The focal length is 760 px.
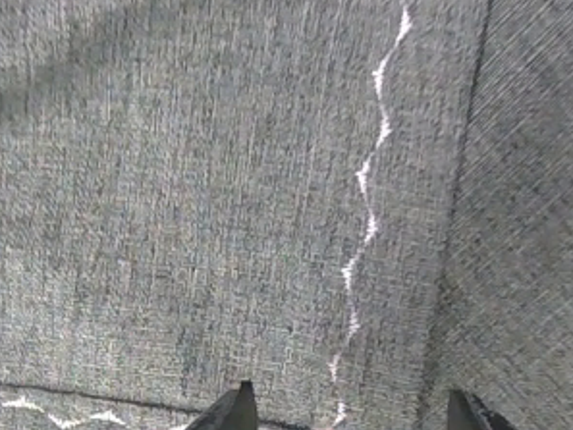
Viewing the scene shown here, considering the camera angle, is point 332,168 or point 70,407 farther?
point 70,407

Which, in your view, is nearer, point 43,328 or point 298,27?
point 298,27

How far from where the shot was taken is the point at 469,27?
0.555 ft

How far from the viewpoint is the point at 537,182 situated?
0.17 m

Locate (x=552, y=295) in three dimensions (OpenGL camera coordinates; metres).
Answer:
(0.061, -0.018, -0.168)

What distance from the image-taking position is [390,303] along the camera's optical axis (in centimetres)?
17.7

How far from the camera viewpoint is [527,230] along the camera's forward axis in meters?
0.17

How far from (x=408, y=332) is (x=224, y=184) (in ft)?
0.18

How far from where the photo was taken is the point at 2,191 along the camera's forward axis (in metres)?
0.20

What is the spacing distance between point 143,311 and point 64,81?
5.9 cm

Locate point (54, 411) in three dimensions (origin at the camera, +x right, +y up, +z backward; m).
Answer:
(-0.061, -0.052, -0.200)

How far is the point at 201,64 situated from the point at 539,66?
0.08 m

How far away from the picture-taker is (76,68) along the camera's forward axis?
19.2cm

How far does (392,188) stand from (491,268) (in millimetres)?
30

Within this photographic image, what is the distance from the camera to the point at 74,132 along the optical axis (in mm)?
194

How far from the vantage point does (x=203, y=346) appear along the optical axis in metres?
0.19

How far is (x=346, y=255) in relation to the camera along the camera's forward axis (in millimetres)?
179

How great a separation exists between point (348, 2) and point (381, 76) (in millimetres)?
18

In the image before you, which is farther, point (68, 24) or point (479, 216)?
point (68, 24)

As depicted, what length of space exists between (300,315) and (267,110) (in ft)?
0.16

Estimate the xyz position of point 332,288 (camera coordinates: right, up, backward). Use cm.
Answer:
(1.1, -1.8, -18.0)
